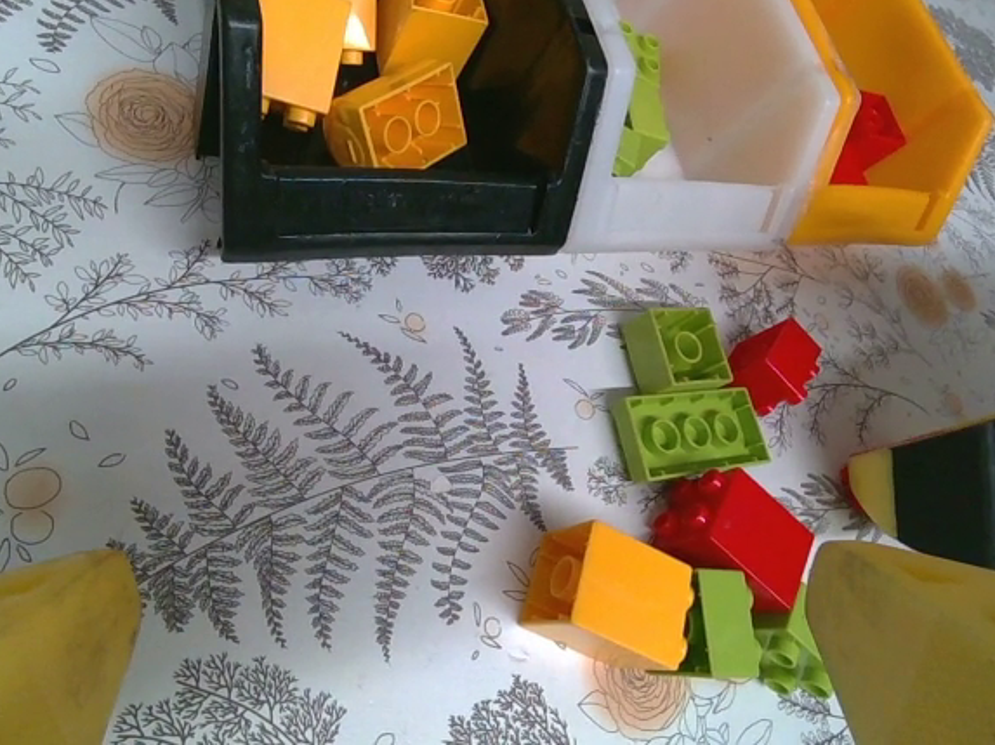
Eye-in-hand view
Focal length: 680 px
In the wrist camera image, does the black bin at (500, 197) need to be moved right or left to be at the small green lego at (790, 657)?
Right.

Toward the black bin at (500, 197): must the white bin at (749, 92) shift left or right in the frame?
Left.

Which horizontal direction in the frame should the gripper slide to get away from the orange-yellow lego at (610, 596)?
Left.

camera-relative depth of the white bin at (749, 92) versus the orange-yellow lego at (610, 596): farther or closer?
Farther.

From the camera's perspective, does the hand sit right or left of the green brick at (686, 433)?
Left.

